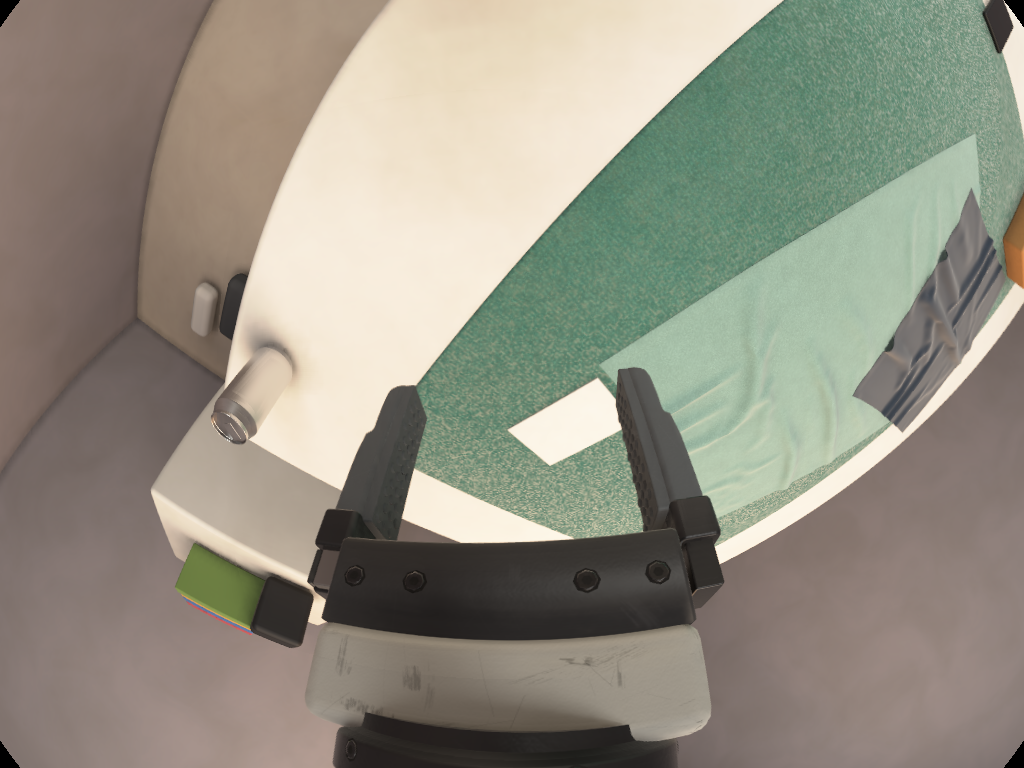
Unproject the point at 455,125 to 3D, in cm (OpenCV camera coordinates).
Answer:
(-4.6, -20.9, 25.3)

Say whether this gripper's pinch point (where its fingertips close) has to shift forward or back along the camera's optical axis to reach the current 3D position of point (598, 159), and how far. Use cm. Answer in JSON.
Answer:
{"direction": "forward", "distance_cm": 13.8}

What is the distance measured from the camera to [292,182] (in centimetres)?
27.4

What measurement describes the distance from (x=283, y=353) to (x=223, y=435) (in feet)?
0.40

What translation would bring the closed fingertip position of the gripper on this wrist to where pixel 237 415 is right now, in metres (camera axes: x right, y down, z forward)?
(-0.278, 0.028, 0.177)

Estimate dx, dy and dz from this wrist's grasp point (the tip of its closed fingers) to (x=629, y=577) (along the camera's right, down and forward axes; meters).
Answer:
(0.019, 0.030, -0.072)

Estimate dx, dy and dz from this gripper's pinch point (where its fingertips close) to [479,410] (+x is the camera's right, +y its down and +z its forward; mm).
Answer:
(-40, 28, 313)

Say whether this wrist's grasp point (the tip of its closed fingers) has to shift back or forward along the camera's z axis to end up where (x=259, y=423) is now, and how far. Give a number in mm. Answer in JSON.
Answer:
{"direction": "forward", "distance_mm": 206}

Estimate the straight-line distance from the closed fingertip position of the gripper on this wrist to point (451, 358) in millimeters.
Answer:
276

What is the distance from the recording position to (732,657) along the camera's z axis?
1.42 metres

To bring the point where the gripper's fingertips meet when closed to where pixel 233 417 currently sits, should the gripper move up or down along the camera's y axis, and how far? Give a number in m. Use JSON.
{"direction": "down", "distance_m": 0.030}

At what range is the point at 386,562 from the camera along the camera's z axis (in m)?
0.07

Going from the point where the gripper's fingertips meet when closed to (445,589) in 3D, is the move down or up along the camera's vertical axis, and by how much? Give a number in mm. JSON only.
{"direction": "down", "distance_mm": 33}

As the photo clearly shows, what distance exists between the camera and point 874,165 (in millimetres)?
217

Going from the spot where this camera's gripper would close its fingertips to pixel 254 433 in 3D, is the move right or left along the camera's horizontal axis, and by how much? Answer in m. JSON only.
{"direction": "left", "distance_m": 0.275}

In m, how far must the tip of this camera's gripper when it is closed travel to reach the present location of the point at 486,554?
0.07

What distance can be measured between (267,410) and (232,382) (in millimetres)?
51

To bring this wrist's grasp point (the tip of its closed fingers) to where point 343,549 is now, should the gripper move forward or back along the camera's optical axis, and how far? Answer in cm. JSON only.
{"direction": "back", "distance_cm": 6.2}

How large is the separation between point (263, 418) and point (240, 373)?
5.8 cm

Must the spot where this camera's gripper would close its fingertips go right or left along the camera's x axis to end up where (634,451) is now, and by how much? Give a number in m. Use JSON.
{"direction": "right", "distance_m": 0.033}
